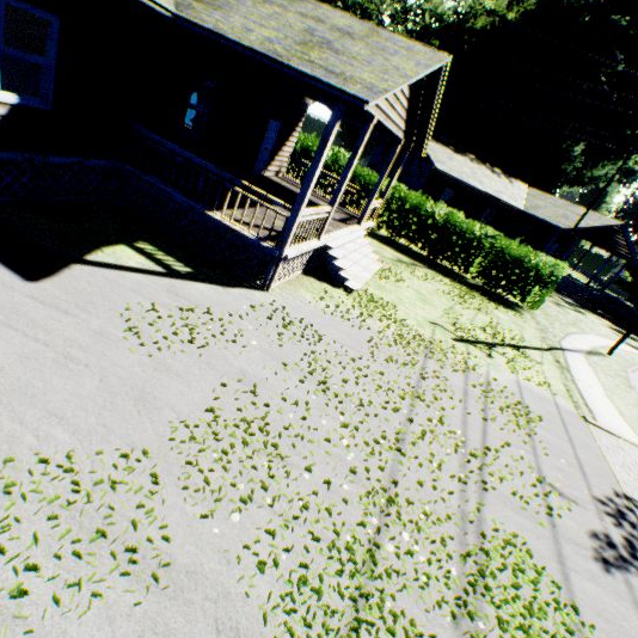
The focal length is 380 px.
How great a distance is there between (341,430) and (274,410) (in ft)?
3.73

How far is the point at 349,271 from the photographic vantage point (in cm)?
1214

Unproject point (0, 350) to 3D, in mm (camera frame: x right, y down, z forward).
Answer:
(-3970, 398, 4585)

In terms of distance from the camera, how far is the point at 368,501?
509cm

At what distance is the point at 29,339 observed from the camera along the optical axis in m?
4.92

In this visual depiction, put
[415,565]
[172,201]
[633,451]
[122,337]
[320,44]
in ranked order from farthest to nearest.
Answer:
[633,451] > [172,201] > [320,44] > [122,337] > [415,565]

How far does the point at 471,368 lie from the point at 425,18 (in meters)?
39.6

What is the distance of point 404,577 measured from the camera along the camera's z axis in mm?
4388

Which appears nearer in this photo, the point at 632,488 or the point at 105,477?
the point at 105,477

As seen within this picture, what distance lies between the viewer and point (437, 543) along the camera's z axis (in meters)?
5.04

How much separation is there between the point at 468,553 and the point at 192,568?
3.56 metres

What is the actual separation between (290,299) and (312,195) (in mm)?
9616

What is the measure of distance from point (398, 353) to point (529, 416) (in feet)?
11.9

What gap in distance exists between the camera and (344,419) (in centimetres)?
637

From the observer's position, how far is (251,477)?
455cm

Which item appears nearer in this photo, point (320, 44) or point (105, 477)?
point (105, 477)

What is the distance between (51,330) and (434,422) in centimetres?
666

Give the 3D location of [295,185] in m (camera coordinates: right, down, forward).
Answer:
(-1.12, -6.23, 17.91)

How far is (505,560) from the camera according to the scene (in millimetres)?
5295

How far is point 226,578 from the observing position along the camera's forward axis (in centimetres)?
357

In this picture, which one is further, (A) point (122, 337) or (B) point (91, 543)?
(A) point (122, 337)

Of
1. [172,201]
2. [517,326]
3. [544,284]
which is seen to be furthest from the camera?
[544,284]

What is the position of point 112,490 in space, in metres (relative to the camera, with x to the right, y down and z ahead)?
(-2.10, 1.75, 3.79)
